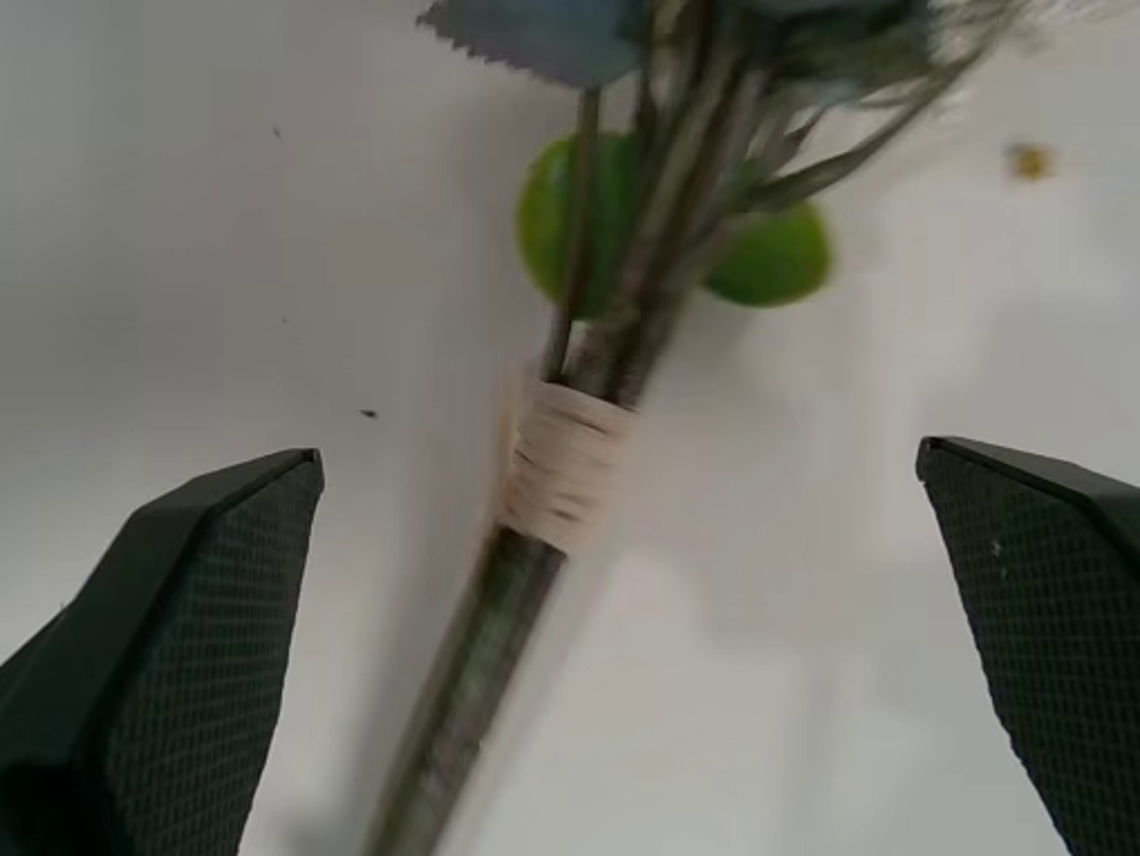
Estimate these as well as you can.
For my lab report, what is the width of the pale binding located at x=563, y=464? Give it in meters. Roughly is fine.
Around 0.02 m across.
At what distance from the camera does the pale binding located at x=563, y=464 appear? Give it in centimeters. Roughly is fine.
13 cm, roughly.
